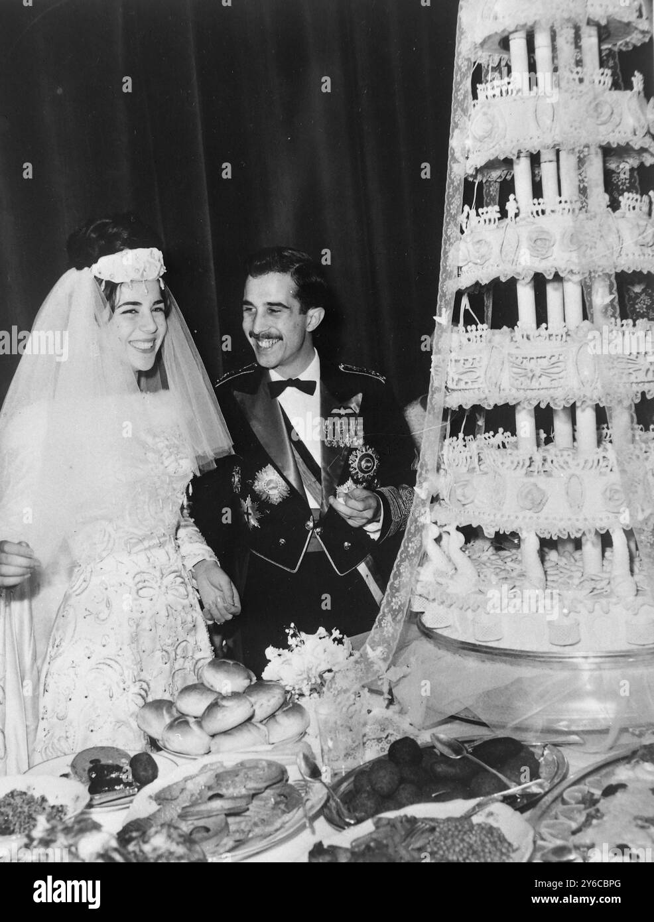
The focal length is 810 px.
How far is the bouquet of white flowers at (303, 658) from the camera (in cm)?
264.1
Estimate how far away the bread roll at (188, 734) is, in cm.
226.2
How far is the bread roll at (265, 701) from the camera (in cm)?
230.5
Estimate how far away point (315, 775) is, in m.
2.053
